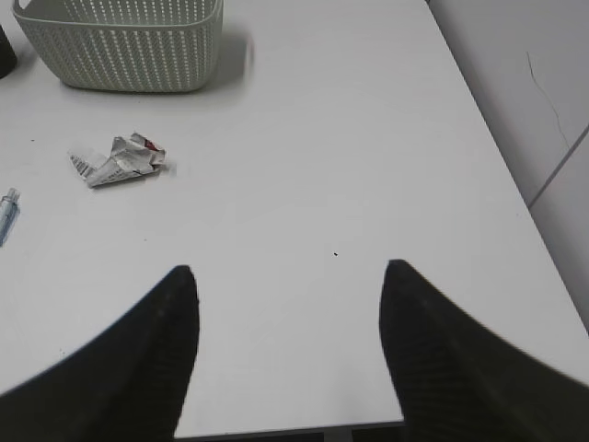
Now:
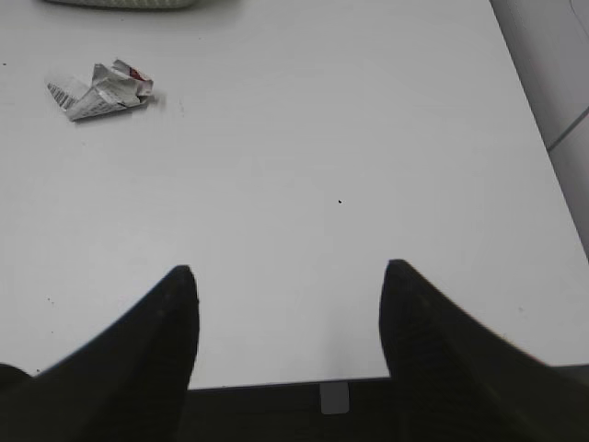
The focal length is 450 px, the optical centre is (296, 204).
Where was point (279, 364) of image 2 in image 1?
[283, 411]
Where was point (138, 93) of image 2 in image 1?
[152, 162]
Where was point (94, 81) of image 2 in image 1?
[113, 152]
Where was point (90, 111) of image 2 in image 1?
[108, 178]
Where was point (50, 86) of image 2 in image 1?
[73, 157]
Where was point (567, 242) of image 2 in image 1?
[553, 290]
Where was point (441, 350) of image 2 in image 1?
on the gripper
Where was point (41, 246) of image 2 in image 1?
[56, 300]
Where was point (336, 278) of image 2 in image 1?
[336, 326]
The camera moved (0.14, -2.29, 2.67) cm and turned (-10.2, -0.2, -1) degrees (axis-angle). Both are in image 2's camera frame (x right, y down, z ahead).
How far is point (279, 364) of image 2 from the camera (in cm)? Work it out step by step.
In image 1: (283, 411)
Lens distortion: small
With the camera's turn undone = (283, 411) rotated by (10.2, 0.2, 1) degrees = (283, 320)
Parallax in y = 320 - 364 = -44 px
Pixels from centre = 320 - 204 = 116 px
Depth = (focal length * move down - pixels from centre * move ahead) / parallax = (450 * (-2.29) - 116 * 2.67) / (-44) = (-1030.5 - 309.72) / (-44) = -1340.22 / (-44) = 30.5 cm
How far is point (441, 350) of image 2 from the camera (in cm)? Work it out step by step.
In image 1: it moves with the camera, so can't triangulate
Depth by eye ≈ 8.2 cm
